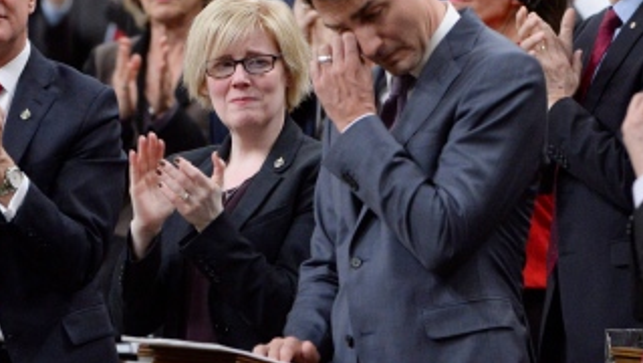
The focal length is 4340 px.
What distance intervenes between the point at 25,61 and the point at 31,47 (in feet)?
0.37

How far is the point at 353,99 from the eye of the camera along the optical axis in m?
7.61

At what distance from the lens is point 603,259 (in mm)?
9375

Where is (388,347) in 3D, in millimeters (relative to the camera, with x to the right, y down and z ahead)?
(116, 289, 7553)

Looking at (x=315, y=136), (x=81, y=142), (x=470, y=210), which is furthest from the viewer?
(x=315, y=136)

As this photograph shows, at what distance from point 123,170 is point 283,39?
0.84 meters

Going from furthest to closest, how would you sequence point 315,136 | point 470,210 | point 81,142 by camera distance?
point 315,136
point 81,142
point 470,210

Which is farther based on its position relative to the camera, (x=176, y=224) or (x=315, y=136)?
(x=315, y=136)

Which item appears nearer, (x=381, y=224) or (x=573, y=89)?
(x=381, y=224)

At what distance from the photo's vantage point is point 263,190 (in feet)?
31.9

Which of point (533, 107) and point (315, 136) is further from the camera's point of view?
point (315, 136)

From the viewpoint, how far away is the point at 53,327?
29.5 feet

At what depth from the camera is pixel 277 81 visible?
32.7 ft

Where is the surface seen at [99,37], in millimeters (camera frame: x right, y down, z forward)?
(-760, -494, 14888)

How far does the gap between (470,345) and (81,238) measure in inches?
63.0

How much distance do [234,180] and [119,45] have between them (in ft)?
9.52

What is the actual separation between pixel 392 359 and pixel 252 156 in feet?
8.17

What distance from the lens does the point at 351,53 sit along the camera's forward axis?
25.1 ft

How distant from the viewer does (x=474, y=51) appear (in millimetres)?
7647

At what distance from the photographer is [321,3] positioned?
7.63 metres

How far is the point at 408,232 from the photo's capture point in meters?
7.35

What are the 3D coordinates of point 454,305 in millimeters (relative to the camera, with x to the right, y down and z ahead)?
(229, 214, 7476)

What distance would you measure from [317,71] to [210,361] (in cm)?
67
